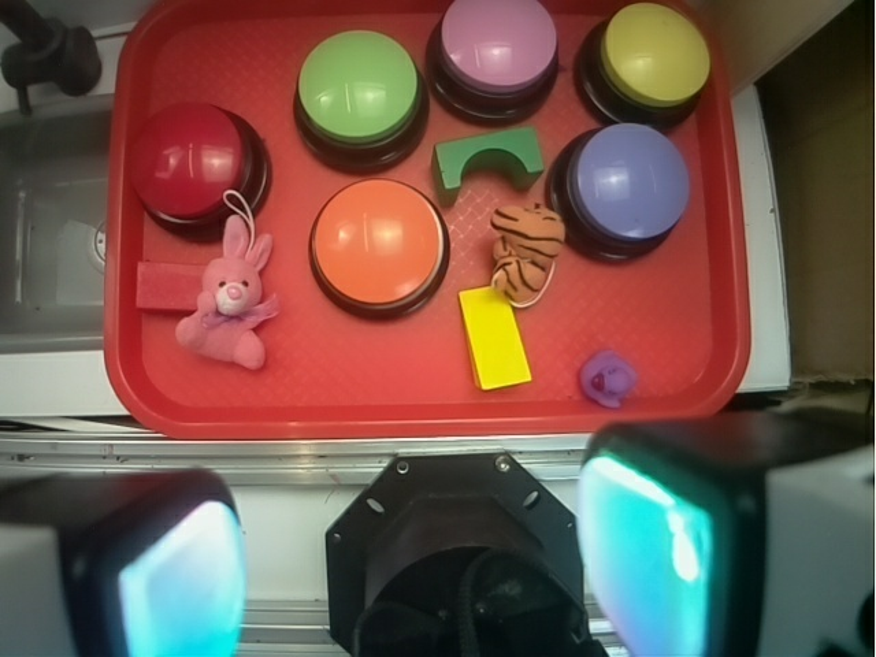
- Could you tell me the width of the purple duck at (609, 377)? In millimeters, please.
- 33mm.
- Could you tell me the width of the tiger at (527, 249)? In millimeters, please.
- 37mm.
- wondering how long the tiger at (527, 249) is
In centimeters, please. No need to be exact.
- 6cm.
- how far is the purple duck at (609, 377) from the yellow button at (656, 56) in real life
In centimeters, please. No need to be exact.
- 20cm.
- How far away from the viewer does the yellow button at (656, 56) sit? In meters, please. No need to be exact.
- 0.26m.
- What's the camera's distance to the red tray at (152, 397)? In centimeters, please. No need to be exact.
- 28cm.
